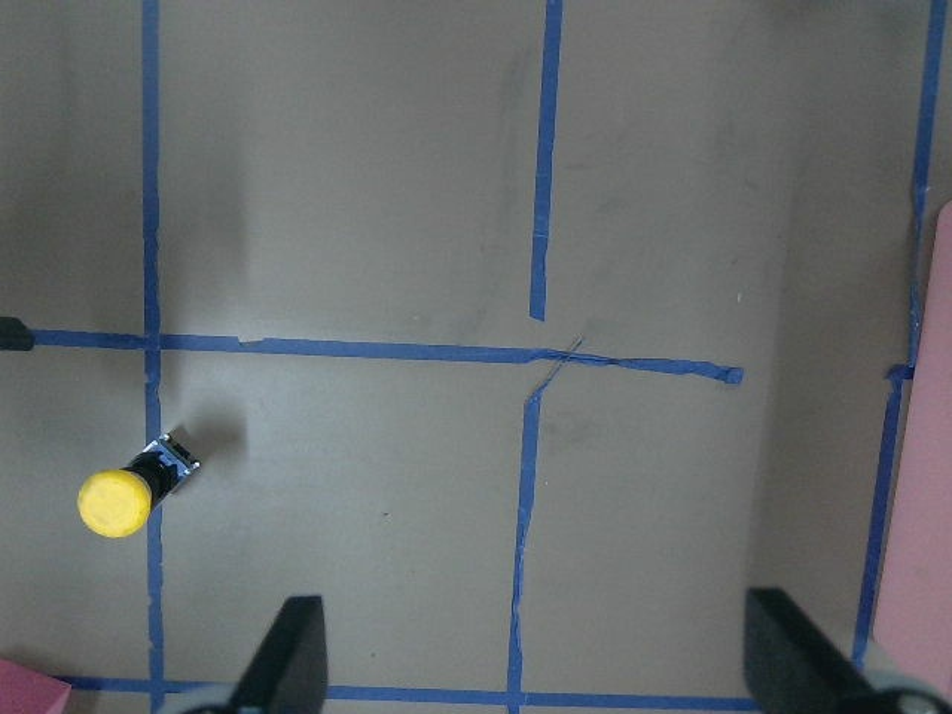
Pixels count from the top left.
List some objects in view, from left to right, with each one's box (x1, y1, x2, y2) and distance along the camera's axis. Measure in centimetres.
- black bottle with yellow cap: [77, 434, 201, 538]; 36.2 cm
- black plastic part: [125, 452, 177, 507]; 40.4 cm

